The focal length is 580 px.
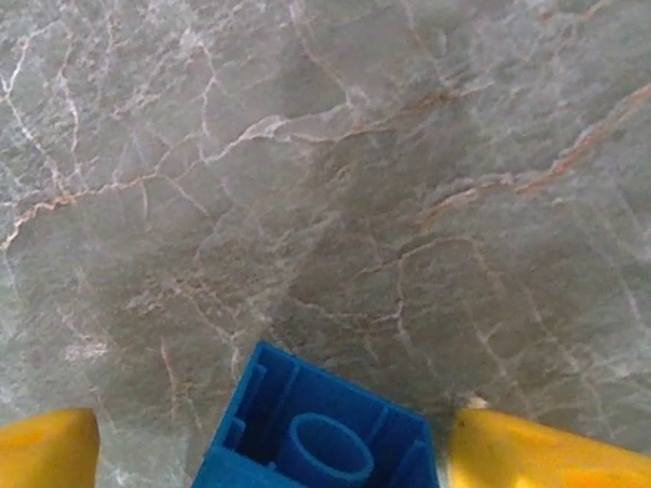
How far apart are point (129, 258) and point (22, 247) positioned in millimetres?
20

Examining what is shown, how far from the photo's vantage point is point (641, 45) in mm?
83

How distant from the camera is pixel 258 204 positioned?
92 millimetres

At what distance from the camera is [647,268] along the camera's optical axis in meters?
0.090

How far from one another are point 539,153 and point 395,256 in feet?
0.085

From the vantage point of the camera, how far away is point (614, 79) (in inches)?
3.31

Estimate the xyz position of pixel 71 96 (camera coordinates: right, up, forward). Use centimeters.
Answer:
(-4.1, 2.4, 9.0)

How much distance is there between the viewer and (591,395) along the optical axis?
9.5 cm

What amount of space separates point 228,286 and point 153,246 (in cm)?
1.4

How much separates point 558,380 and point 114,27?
0.090 meters

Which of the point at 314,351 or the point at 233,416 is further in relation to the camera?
the point at 314,351

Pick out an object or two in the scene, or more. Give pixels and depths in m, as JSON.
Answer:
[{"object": "table", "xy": [238, 92], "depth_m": 0.088}]

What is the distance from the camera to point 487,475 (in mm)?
83

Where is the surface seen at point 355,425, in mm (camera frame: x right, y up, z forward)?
(4, -27, 88)

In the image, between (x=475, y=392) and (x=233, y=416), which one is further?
(x=475, y=392)

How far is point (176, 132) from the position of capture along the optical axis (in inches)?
3.54

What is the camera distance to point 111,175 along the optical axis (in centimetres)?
9.2
